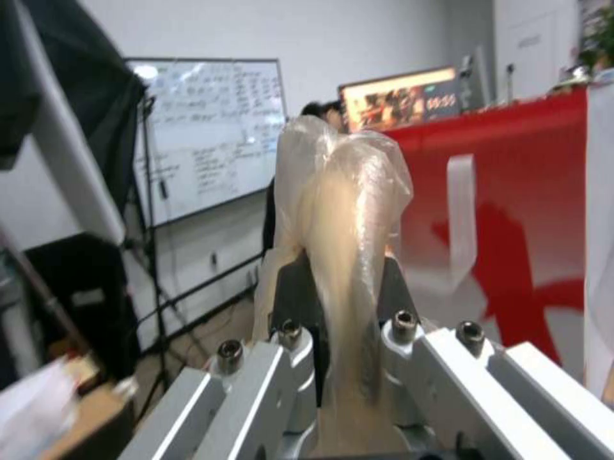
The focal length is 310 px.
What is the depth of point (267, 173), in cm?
292.6
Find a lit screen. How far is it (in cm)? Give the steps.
Pixel: (400, 106)
Endpoints: (345, 110), (459, 90)
Size in the image = √((459 − 345)² + (110 − 90)²) = 116 px
Physical size ≈ 58.2 cm
Distance from the camera = focal length × physical size / size in the image = 310 × 58.2 / 116 = 155.5 cm
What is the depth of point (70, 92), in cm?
86.3
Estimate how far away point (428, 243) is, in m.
0.39
